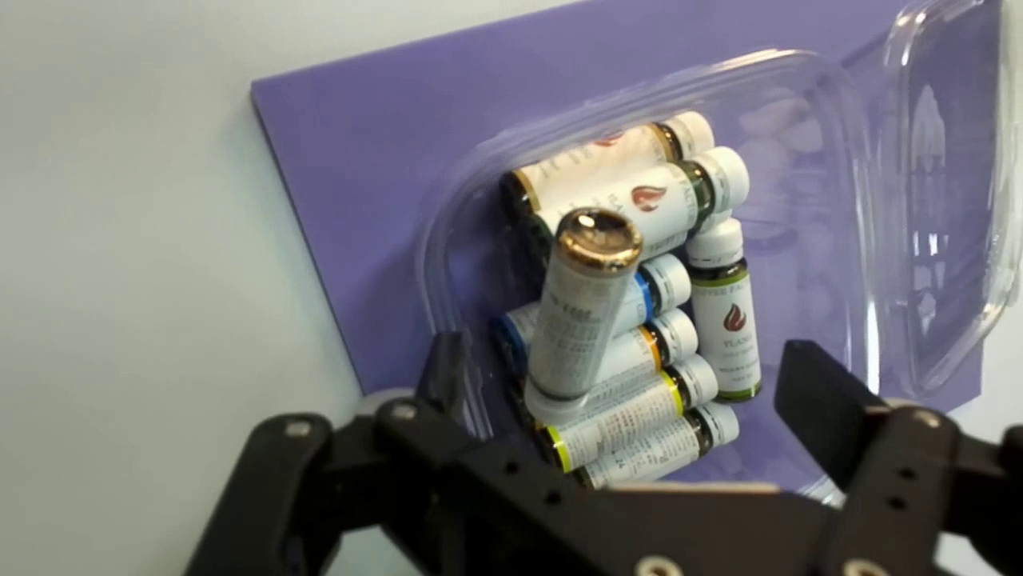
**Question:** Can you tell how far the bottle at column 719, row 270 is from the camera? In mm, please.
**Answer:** About 234 millimetres from the camera.

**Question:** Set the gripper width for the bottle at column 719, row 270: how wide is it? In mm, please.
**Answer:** About 24 millimetres.

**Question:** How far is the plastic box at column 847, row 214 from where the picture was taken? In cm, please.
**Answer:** It's about 27.2 centimetres away.

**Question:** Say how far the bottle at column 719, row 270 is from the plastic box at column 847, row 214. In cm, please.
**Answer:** Somewhere around 8.6 centimetres.

